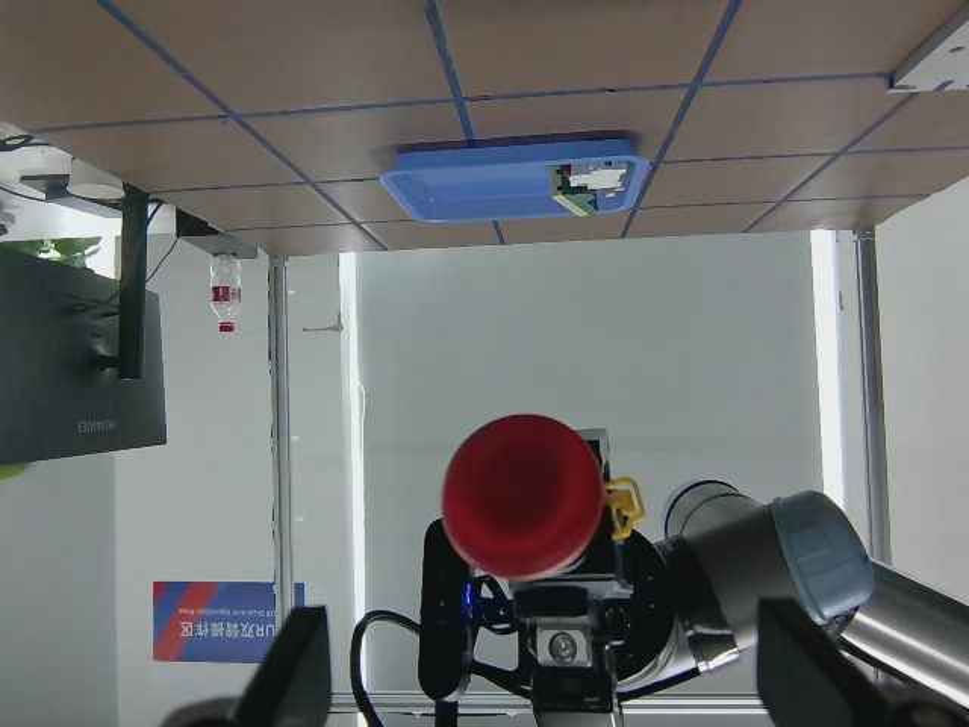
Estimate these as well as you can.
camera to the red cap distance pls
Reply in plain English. About 0.212 m from the camera.
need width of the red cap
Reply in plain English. roughly 0.050 m
